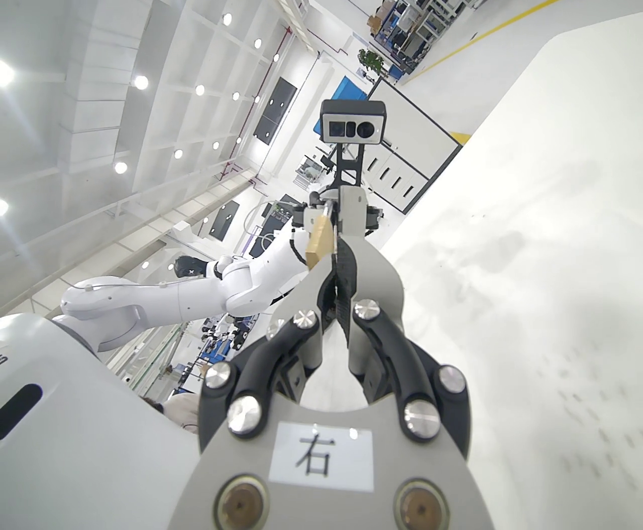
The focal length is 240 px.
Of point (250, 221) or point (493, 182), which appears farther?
point (250, 221)

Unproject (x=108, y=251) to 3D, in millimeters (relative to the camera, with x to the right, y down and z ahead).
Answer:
(-4006, -11, 4204)

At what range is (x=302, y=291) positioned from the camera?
0.101 meters

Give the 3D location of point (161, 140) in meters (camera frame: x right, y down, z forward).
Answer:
(-2.956, -2.027, 4.161)

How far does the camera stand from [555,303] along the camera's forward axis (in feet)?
0.702

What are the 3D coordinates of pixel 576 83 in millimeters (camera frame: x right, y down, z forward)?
(361, -241, 303)

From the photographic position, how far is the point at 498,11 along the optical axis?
2.724 meters

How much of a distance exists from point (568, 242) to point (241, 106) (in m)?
6.958

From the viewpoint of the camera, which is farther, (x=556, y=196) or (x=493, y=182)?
(x=493, y=182)

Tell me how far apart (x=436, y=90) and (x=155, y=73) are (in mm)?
4129

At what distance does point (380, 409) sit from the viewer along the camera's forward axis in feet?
0.213

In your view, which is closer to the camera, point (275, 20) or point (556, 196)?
point (556, 196)

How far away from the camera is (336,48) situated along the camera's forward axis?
18.084ft

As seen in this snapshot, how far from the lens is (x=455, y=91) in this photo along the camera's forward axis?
276.5 cm

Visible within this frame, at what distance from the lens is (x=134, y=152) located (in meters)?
3.785

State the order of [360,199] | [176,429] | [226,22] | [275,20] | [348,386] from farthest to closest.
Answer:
[275,20], [226,22], [348,386], [176,429], [360,199]

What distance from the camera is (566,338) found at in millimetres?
192

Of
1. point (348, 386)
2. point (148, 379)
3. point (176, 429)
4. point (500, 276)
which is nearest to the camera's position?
point (500, 276)

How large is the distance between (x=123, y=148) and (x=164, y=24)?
189.5 cm

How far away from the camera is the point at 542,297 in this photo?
0.746 ft

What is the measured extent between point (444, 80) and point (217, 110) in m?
4.539

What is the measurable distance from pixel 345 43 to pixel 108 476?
7.401m

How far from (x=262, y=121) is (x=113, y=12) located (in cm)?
376.1
